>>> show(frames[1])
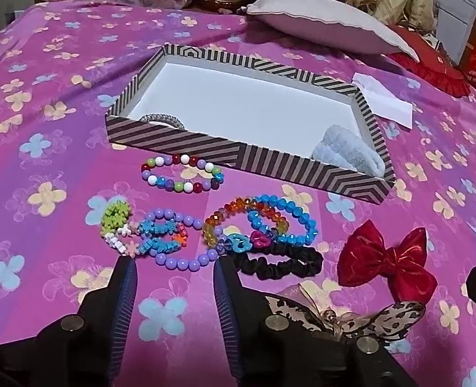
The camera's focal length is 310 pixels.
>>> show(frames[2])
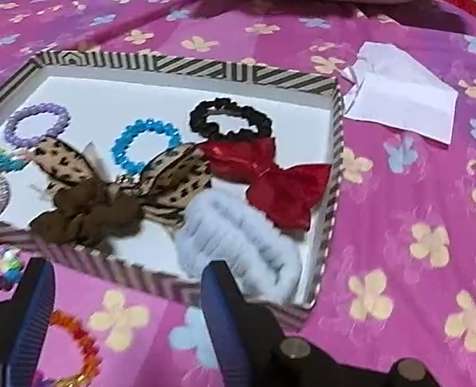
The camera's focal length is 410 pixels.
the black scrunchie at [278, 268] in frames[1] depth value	0.251 meters
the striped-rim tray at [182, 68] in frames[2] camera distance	0.384 meters
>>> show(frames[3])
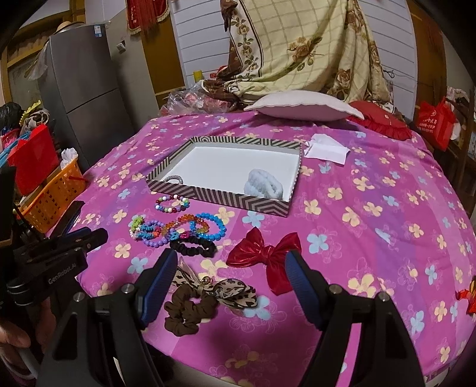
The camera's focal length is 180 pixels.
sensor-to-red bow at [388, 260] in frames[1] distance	0.263 meters
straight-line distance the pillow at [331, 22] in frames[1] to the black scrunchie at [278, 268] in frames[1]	0.550 meters
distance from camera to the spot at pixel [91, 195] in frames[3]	0.463 meters
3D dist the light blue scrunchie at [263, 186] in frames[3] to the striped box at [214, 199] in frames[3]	0.097 meters
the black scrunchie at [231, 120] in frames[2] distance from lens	0.367 meters
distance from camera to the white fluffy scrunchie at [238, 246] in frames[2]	0.224 meters
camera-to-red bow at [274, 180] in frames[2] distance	0.286 meters
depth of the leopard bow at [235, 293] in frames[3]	0.182 meters
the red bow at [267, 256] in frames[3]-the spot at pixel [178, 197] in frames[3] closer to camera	The red bow at [267, 256] in frames[3]
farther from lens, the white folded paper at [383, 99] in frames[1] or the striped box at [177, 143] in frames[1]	The white folded paper
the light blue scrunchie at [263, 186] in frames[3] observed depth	0.304 meters
